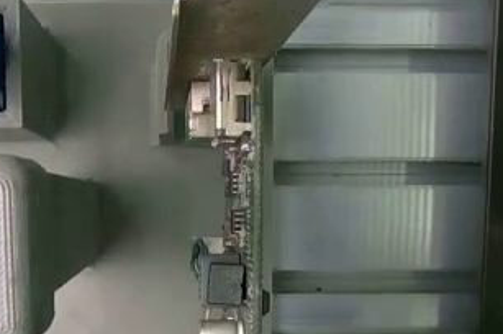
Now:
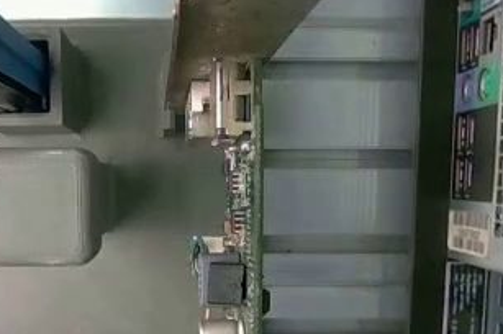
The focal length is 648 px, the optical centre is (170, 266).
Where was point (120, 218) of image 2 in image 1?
[105, 246]
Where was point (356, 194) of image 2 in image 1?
[405, 218]
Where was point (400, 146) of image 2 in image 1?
[465, 157]
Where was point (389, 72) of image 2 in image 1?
[449, 63]
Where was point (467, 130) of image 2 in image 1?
out of view
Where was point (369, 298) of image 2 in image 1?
out of view
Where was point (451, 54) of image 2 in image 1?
out of view
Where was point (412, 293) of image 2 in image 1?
out of view
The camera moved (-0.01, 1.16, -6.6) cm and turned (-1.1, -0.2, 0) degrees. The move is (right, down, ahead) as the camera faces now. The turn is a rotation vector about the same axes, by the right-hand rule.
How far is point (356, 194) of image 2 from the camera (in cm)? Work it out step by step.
Same point in image 1: (405, 218)
Lens distortion: small
With the camera's turn undone = (405, 218) rotated by (1.1, 0.2, 0) degrees = (408, 205)
Shift in x = 408 − 356 = 52 px
Pixels from centre = 408 − 170 = 238 px
Depth = (focal length × move right − pixels from centre × move ahead) ÷ shift = (648 × (-0.01) − 238 × (-6.6)) ÷ 52 = (-6.48 − (-1570.8)) ÷ 52 = 1564.32 ÷ 52 = 30.1 cm
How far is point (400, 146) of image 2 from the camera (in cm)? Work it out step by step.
Same point in image 1: (465, 157)
Lens distortion: small
With the camera's turn undone = (465, 157) rotated by (1.1, 0.2, 0) degrees = (469, 144)
Shift in x = 469 − 400 = 69 px
Pixels from centre = 469 − 170 = 299 px
Depth = (focal length × move right − pixels from centre × move ahead) ÷ shift = (648 × (-0.01) − 299 × (-6.6)) ÷ 69 = (-6.48 − (-1973.4)) ÷ 69 = 1966.92 ÷ 69 = 28.5 cm
